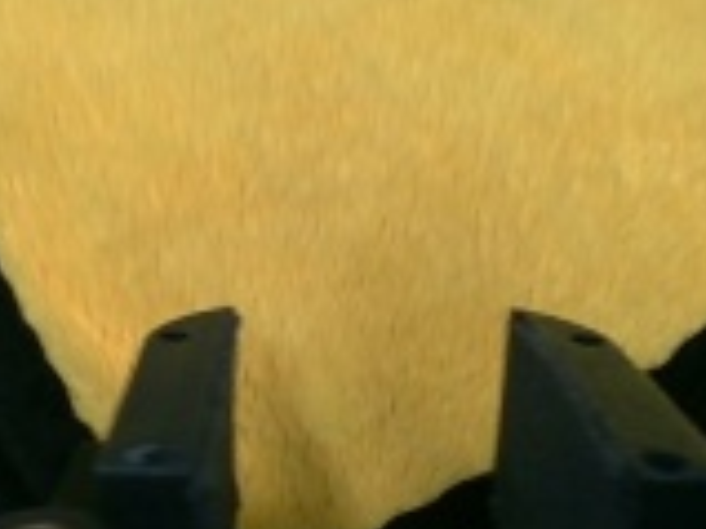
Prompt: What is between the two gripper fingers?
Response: Yellow fabric

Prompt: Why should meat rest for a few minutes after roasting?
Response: Resting helps the meat hold on to its juices when it is cut.

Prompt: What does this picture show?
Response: A close-up of fuzzy yellow fabric seen between two dark gripper fingers, with black areas at the lower edges.

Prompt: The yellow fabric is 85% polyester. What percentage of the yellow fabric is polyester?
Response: 85%

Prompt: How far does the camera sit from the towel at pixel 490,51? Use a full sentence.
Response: The estimated depth of the towel at pixel 490,51 from the camera is 6.2 in.

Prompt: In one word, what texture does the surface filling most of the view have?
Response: Fuzzy

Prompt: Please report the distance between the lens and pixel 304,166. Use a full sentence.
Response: The photo places pixel 304,166 at a depth of 5.6 in.

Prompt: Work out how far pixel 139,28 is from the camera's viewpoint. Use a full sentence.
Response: The photo places pixel 139,28 at a depth of 6.5 in.

